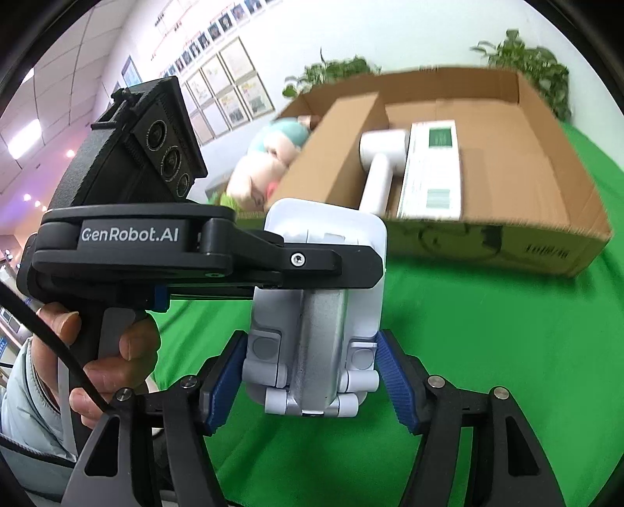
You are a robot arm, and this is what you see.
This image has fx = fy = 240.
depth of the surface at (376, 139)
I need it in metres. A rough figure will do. 0.25
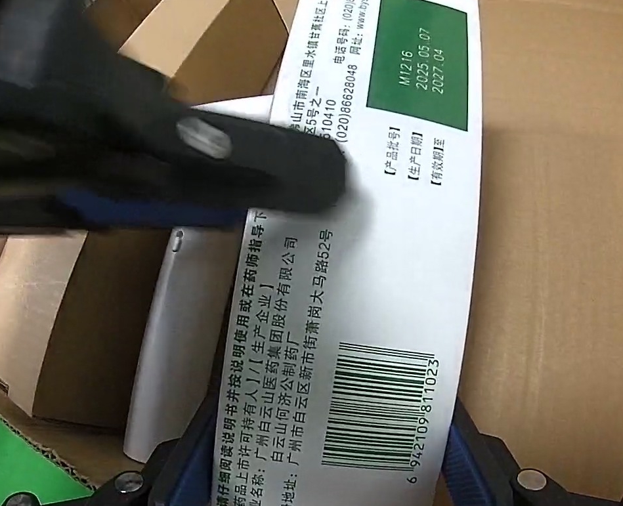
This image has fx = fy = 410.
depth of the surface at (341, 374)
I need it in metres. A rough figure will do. 0.09
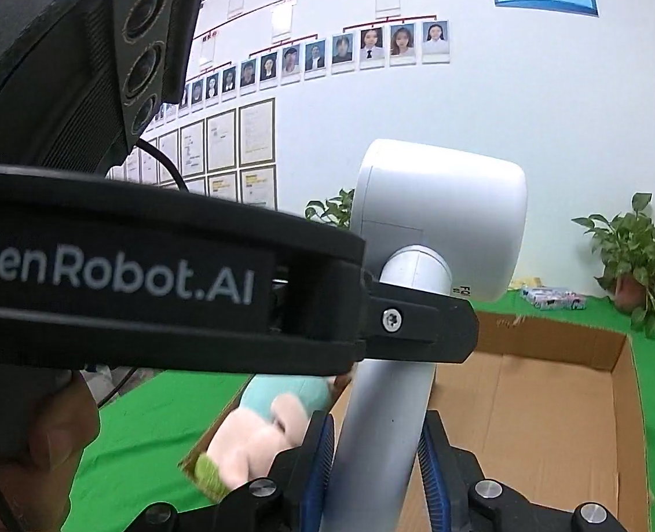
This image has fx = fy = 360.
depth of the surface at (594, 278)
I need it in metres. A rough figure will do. 1.08
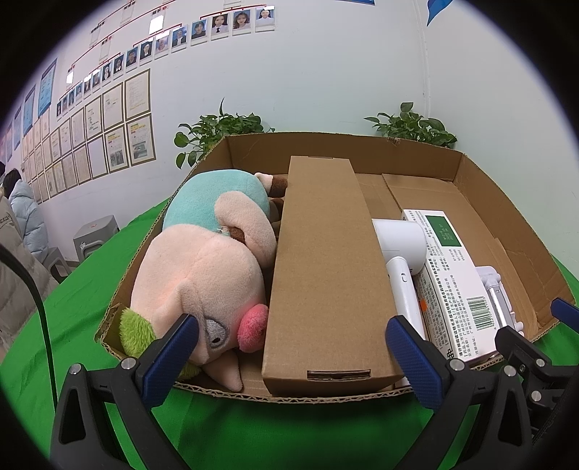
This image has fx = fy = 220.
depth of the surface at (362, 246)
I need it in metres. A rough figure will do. 0.16
